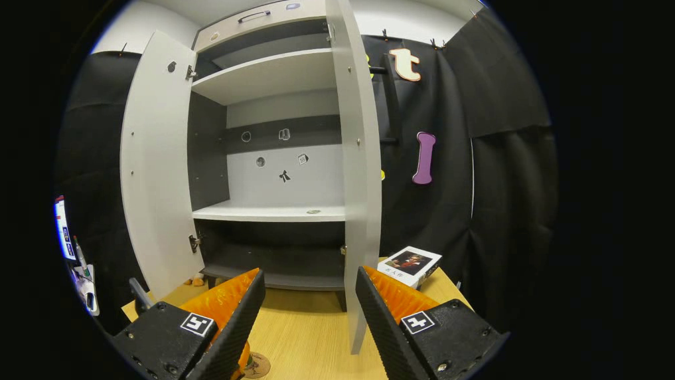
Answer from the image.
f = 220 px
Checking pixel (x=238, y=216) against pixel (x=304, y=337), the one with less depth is pixel (x=304, y=337).
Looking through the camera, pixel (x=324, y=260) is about 68.5cm away.
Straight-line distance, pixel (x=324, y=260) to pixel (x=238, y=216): 33.5cm.
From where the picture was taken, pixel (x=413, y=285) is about 49.8cm away.
